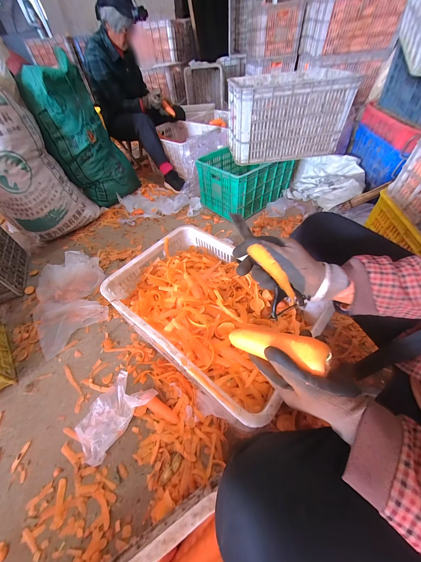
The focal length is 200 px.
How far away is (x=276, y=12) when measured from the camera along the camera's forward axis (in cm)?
144.6

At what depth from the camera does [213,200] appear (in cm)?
116.3

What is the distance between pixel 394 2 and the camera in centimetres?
110.6

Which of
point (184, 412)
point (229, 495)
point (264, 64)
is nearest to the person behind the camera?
point (229, 495)

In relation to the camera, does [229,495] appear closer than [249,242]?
Yes

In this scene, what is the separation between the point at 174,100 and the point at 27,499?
2944 millimetres

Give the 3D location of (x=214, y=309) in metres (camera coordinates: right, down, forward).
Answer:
(0.010, 0.074, 0.525)

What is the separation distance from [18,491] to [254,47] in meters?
2.616

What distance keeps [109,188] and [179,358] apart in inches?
49.41

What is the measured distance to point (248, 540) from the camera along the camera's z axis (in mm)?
179

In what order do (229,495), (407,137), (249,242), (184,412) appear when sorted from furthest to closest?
(407,137) > (184,412) > (249,242) > (229,495)

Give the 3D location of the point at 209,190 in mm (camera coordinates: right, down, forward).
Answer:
(-7, -512, 1138)

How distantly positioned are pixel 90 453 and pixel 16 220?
111.2 cm

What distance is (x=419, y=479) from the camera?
0.623 feet

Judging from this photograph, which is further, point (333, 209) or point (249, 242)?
point (333, 209)

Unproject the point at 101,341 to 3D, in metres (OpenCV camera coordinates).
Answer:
(-0.406, 0.227, 0.751)

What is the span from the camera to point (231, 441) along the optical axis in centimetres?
53.1

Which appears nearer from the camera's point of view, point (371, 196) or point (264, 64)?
point (371, 196)

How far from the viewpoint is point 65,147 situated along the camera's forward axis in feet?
3.515

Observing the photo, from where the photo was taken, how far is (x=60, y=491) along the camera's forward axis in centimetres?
49.6

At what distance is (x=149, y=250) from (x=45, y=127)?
3.253 feet

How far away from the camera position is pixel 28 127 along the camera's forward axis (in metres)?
0.925

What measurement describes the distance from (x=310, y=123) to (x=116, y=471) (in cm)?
141.3
